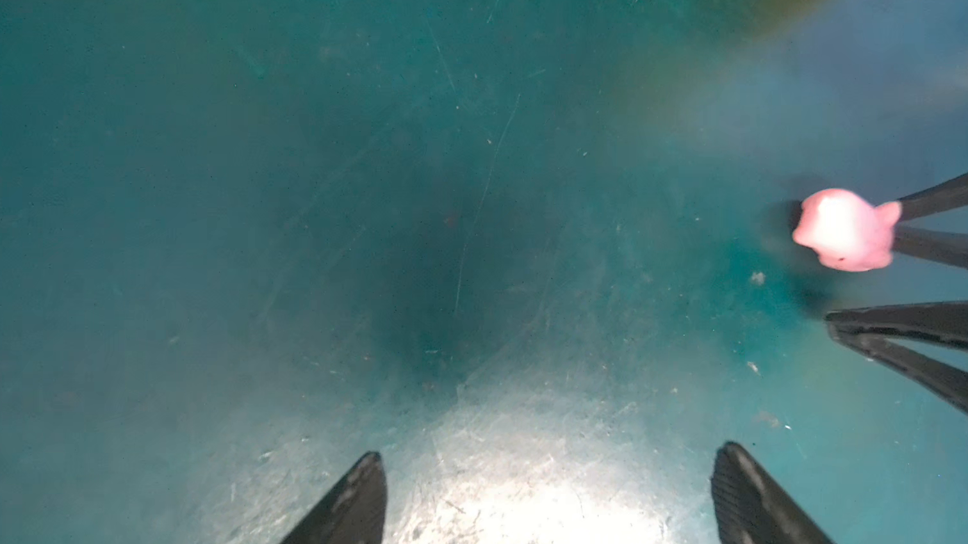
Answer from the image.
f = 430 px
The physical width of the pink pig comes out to 43 millimetres.
